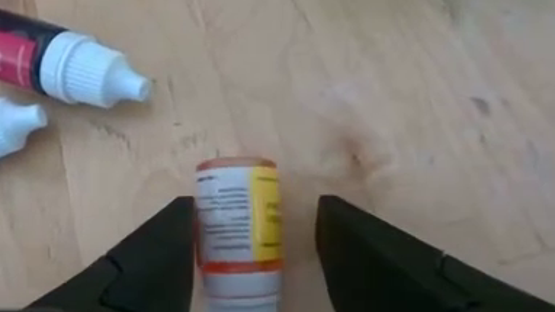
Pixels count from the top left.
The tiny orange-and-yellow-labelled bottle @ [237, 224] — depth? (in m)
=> 0.096
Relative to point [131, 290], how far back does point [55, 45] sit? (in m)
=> 0.044
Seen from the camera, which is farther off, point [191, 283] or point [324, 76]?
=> point [324, 76]
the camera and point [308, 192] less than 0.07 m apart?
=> Nope
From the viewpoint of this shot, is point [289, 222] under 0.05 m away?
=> Nope
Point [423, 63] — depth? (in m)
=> 0.117
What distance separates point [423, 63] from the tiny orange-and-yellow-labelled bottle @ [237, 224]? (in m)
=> 0.060
